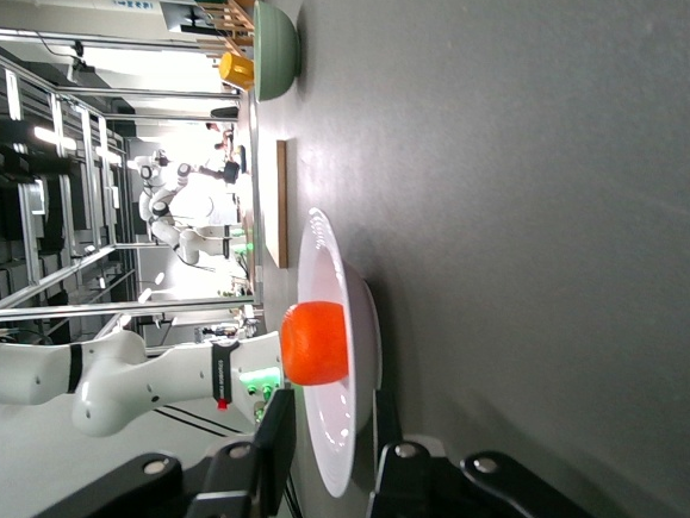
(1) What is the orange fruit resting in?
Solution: a white bowl
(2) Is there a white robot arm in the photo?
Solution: Yes, there is a white robot arm in the photo.
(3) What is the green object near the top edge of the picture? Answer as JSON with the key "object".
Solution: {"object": "bowl"}
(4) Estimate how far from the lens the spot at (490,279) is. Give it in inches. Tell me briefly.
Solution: Roughly 7.3 inches.
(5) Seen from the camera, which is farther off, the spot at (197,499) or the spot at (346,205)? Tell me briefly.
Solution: The spot at (346,205) is the farther one.
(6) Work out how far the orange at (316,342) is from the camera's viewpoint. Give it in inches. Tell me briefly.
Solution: Its depth is about 13.1 inches.
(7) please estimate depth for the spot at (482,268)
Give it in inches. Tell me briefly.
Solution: Depth: 7.6 inches.
